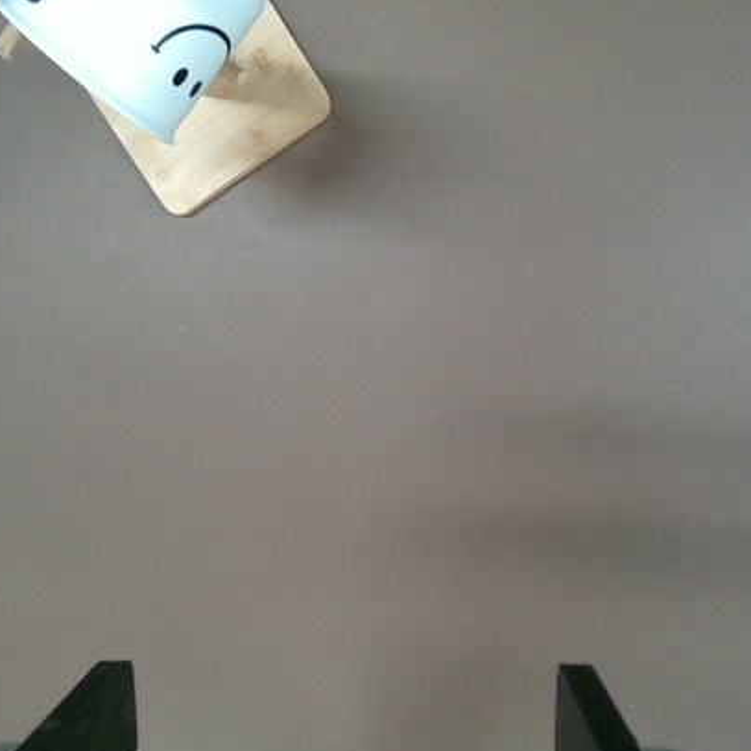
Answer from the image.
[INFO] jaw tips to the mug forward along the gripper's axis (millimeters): 178
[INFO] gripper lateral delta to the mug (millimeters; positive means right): -101
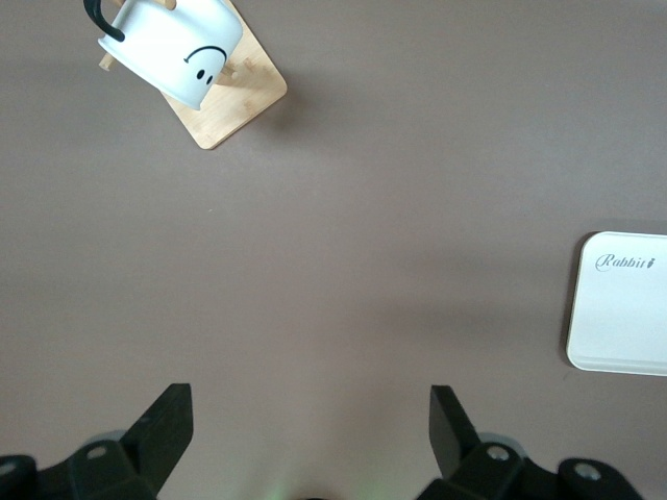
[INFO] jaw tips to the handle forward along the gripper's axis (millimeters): 168
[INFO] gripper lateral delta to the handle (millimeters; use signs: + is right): -165
